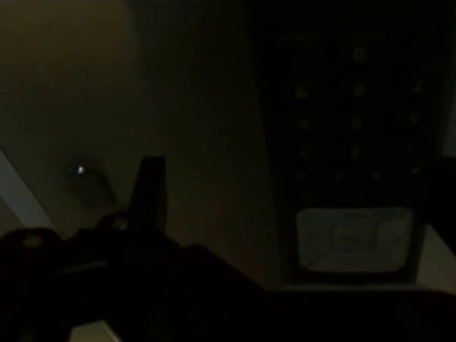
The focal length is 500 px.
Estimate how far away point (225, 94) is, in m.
0.15
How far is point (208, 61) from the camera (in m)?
0.14
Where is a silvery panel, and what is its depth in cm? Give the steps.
Location: (354, 239)
Edge pixels: (297, 241), (411, 240)
Apparent span = √((411 − 297)² + (241 − 240)²) = 114 px
Actual span ≈ 3.5 cm
Depth = focal length × actual span ÷ apparent span = 500 × 3.5 ÷ 114 = 15.4 cm
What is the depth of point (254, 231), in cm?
19.7
